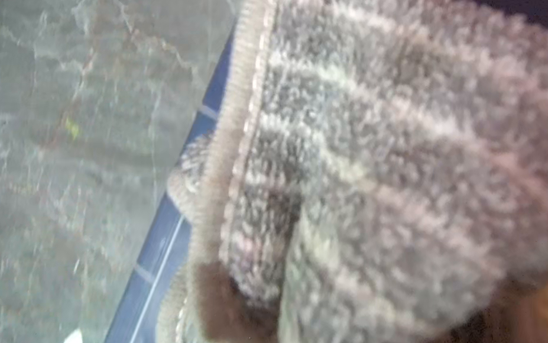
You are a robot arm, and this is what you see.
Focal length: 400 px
Give me the depth of the point at <206, 295>.
a) 5 inches b) 2 inches c) 3 inches
c) 3 inches
In terms of depth, which comes first from the camera: the point at <213, 312> or the point at <437, 67>?
a) the point at <213, 312> b) the point at <437, 67>
b) the point at <437, 67>
what is distance between the point at <437, 67> and the point at <179, 43>
a) 8 inches b) 34 inches c) 4 inches d) 17 inches
c) 4 inches
Could you estimate how far the point at <275, 106> is from the camera?
a) 5 inches b) 2 inches c) 1 inch d) 3 inches
d) 3 inches
In terms of depth, which comes first from the camera: the point at <179, 43> or the point at <266, 75>?
a) the point at <179, 43> b) the point at <266, 75>
b) the point at <266, 75>
Not the pixel distance, the real one: how far is the point at <275, 106> from the point at <403, 103>, in inches? A rough figure will do.
1 inch.
